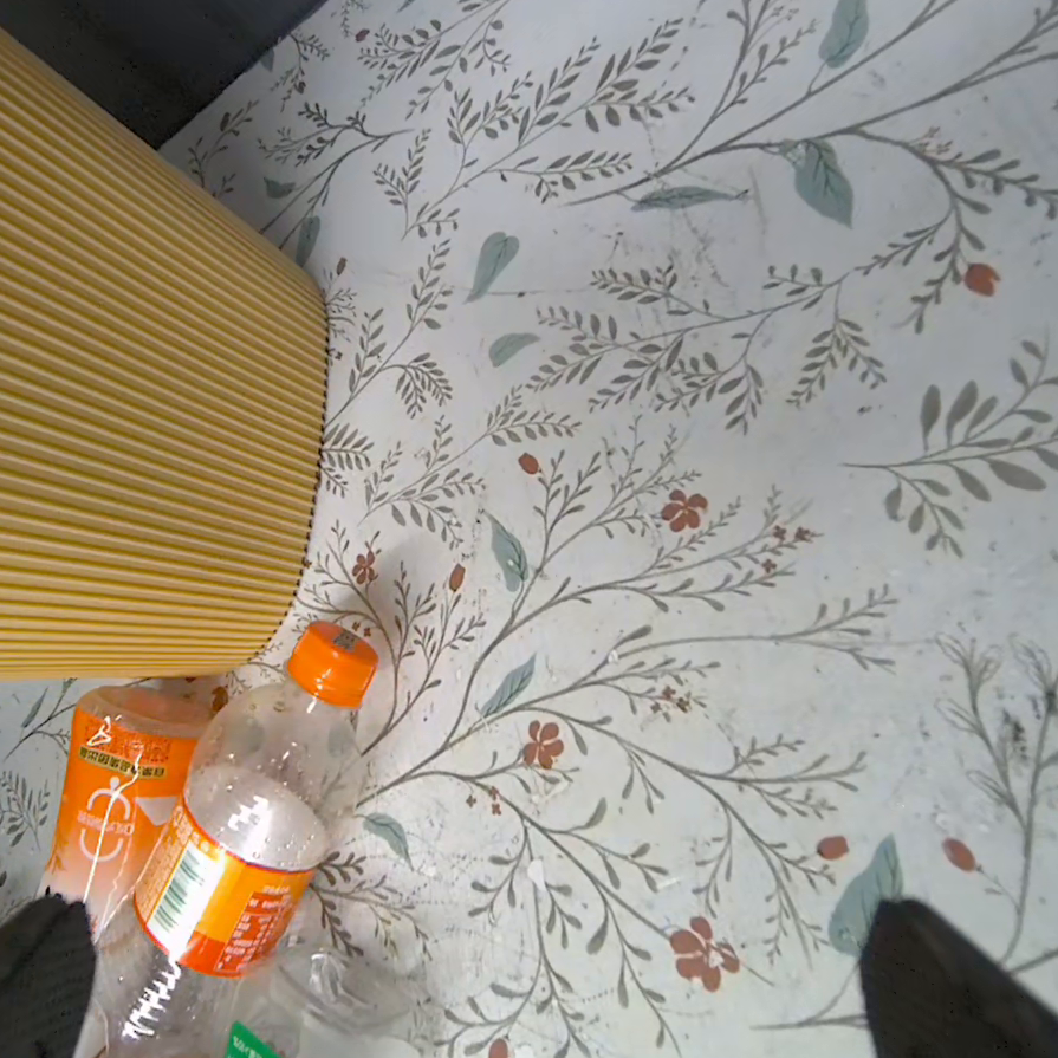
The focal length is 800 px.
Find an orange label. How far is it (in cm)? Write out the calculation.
Position in the image: (216, 907)
Edges: (148, 865), (280, 935)
Apparent size = √((280 - 148)² + (935 - 865)²) = 149 px
Actual size ≈ 5.2 cm
Depth = focal length · actual size / apparent size = 800 · 5.2 / 149 = 27.9 cm
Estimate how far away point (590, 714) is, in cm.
27.1
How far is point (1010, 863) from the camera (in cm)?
20.2
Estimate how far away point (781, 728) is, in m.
0.238
